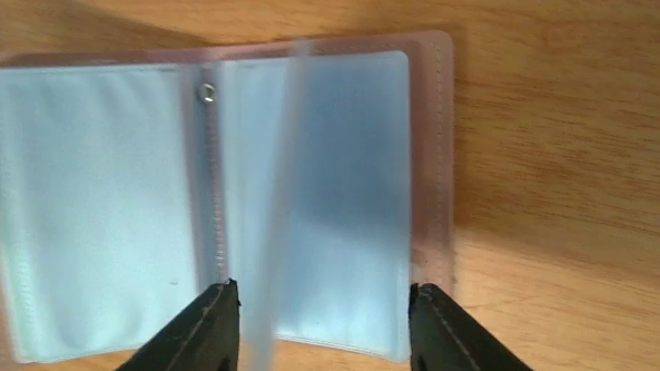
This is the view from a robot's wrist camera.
* **wrist image vertical delta from the gripper axis to the card holder near 127,165:** up: 1.0cm
* **the card holder near 127,165 camera distance:** 13.4cm
* **lateral correction for the card holder near 127,165:** left
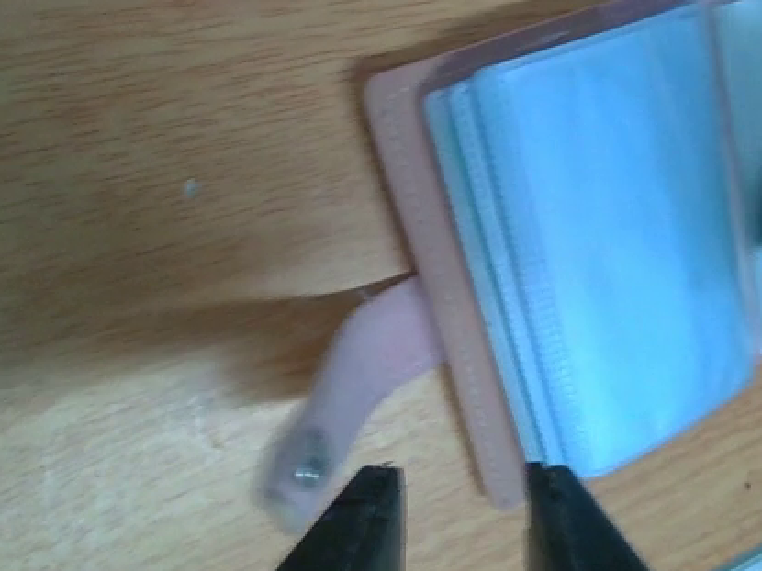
* **the card holder near 579,408 camera distance:** 15.8cm
* **lateral correction for the card holder near 579,408:** right
